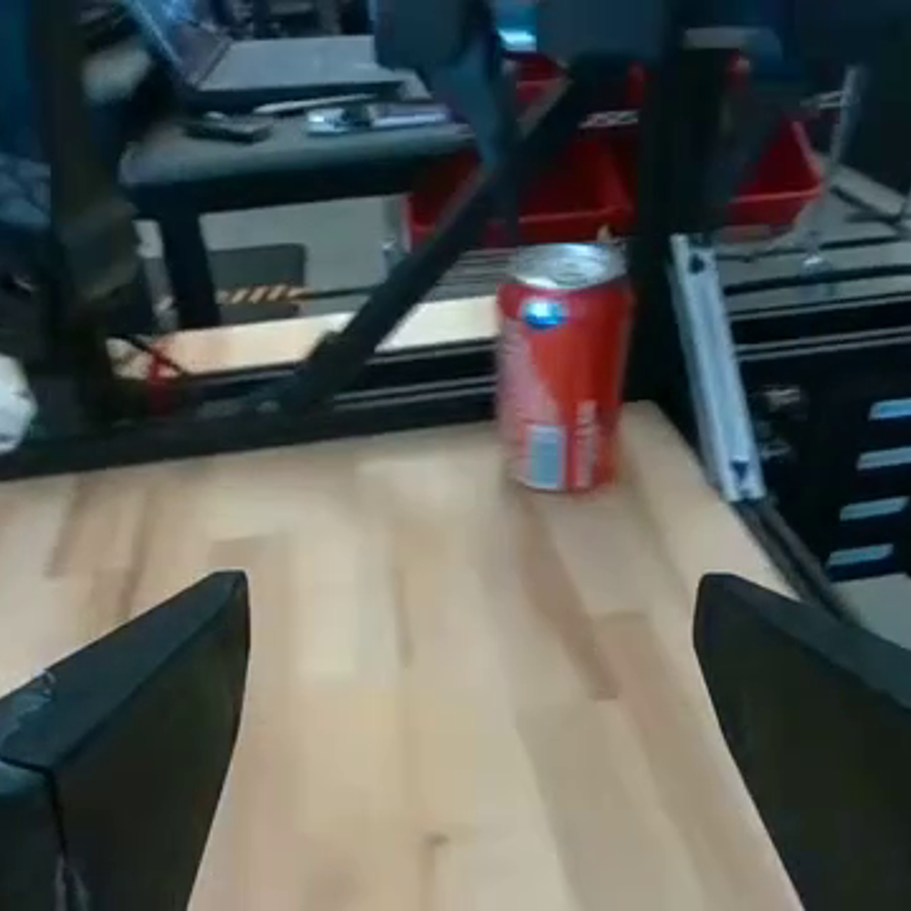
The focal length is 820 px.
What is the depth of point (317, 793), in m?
0.311
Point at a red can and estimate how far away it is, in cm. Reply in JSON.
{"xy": [565, 307], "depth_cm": 38.1}
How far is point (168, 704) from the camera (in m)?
0.077
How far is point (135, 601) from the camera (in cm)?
40.5
